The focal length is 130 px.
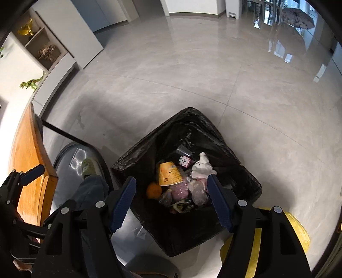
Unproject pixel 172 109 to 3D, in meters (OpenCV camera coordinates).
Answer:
(0.003, -0.165, 0.619)

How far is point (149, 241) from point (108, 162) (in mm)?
439

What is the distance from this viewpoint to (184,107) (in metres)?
0.609

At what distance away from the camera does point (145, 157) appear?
39.6 centimetres

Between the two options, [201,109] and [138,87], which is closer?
[201,109]

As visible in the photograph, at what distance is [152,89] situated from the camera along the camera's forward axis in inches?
27.25

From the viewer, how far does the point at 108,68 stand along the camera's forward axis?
90.6 cm

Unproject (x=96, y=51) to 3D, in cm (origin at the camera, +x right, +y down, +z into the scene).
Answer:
(-90.0, -110.0, 107.5)

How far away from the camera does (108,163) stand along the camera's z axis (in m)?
0.615

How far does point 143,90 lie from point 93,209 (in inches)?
29.30

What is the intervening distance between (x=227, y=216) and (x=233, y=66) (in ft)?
2.749

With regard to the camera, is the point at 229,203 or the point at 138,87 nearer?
the point at 229,203

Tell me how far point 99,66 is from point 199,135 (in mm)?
1214

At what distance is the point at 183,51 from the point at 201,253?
117.6 centimetres

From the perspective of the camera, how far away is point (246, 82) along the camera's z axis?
1.911ft

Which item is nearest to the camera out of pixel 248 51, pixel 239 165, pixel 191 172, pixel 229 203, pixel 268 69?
pixel 229 203

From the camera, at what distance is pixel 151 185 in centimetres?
47.0

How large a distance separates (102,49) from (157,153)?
1578mm

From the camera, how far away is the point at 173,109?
62.1 centimetres

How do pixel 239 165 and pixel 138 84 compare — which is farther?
pixel 138 84

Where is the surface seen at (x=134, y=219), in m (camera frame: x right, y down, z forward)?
(-0.168, 0.337, 0.505)

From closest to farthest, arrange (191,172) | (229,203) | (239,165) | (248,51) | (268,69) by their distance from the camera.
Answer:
1. (229,203)
2. (239,165)
3. (191,172)
4. (268,69)
5. (248,51)

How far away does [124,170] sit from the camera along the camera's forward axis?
1.186ft
